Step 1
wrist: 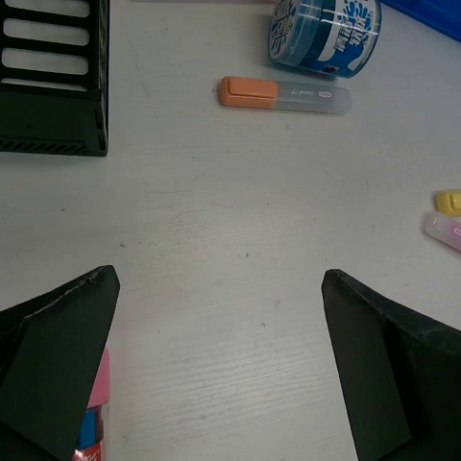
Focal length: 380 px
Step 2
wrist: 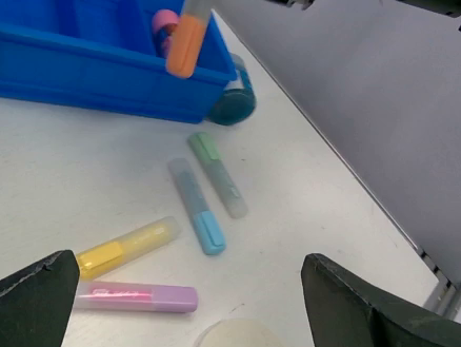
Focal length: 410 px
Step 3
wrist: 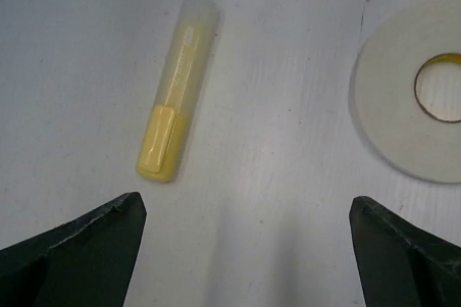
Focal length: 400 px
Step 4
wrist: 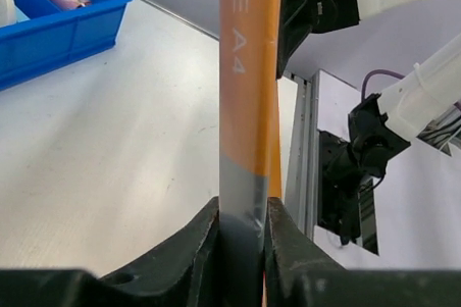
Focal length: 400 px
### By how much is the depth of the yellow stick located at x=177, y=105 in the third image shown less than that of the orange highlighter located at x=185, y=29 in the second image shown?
0.078 m

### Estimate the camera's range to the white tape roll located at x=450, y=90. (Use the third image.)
about 0.236 m

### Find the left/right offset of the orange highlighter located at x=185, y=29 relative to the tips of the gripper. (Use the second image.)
0.009 m to the left

